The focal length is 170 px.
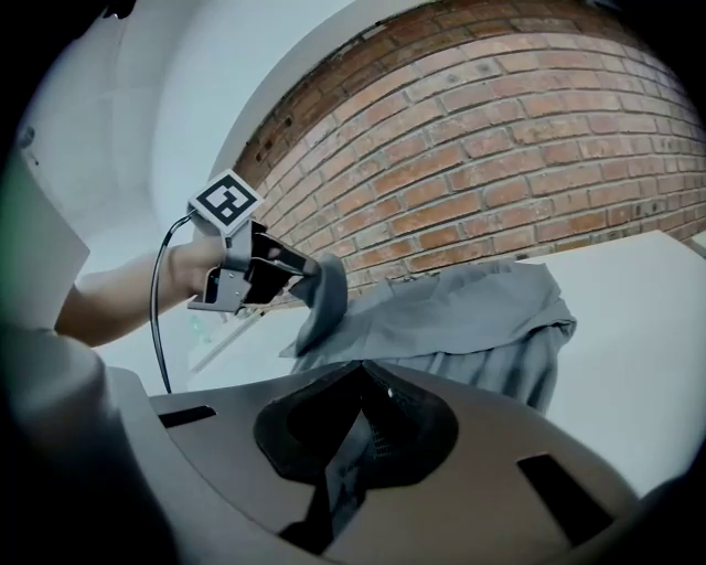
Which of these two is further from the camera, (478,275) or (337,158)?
(337,158)

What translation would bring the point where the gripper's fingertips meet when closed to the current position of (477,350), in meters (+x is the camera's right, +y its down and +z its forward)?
(0.142, 0.027, 0.059)

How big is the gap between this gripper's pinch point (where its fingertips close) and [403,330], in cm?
18.8

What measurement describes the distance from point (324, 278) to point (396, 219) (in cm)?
27.3

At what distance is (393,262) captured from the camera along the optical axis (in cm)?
49.8

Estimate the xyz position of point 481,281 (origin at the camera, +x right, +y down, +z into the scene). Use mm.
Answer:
(222, 0, 272)

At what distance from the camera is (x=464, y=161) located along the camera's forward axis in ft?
0.961

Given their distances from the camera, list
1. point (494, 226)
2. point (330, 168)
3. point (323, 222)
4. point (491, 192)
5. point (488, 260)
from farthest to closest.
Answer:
point (323, 222) → point (330, 168) → point (488, 260) → point (494, 226) → point (491, 192)

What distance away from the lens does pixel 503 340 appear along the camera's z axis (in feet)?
0.498

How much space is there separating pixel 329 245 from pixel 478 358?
1.705 feet

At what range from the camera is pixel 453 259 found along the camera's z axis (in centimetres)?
41.6

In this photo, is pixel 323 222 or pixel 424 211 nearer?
pixel 424 211

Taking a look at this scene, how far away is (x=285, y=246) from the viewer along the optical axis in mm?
208

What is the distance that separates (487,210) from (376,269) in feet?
1.153

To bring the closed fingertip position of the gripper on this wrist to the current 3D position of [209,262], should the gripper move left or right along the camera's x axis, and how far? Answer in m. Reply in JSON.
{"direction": "left", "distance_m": 0.156}

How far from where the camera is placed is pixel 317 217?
1.730ft

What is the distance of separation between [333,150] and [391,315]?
46.5cm

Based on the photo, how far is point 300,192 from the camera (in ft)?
1.654

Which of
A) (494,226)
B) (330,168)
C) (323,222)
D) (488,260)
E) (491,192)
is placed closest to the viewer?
(491,192)

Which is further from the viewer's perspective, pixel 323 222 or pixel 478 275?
pixel 323 222

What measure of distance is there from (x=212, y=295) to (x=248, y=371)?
1.318ft

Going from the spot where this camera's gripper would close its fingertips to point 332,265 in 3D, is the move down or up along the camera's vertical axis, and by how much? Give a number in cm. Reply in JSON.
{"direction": "up", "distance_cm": 8.3}

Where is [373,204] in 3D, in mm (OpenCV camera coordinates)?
(31, -214, 435)

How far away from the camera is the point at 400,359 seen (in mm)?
224

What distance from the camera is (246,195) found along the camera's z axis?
15.9cm

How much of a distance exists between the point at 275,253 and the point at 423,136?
15.99 inches

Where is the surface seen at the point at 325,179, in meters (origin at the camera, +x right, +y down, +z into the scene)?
(-0.108, -0.309, 0.448)
